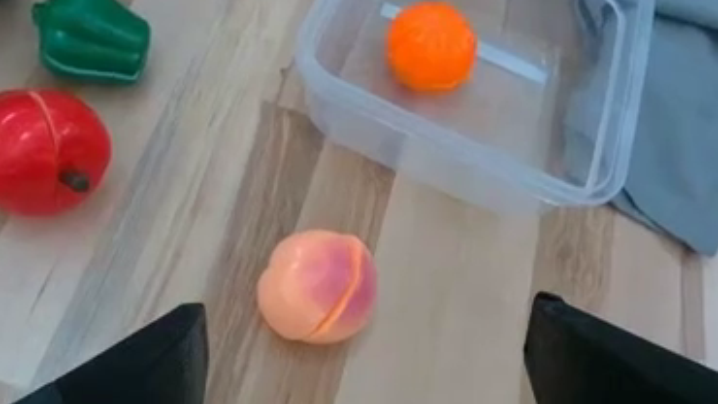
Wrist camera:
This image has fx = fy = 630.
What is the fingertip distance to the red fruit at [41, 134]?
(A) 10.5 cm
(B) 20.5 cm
(B)
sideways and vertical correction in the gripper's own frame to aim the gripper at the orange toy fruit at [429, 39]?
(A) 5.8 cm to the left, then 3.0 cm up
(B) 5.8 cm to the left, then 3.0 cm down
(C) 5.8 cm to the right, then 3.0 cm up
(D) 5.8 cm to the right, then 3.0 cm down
(C)
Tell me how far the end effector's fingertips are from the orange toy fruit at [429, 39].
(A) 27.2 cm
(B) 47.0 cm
(A)
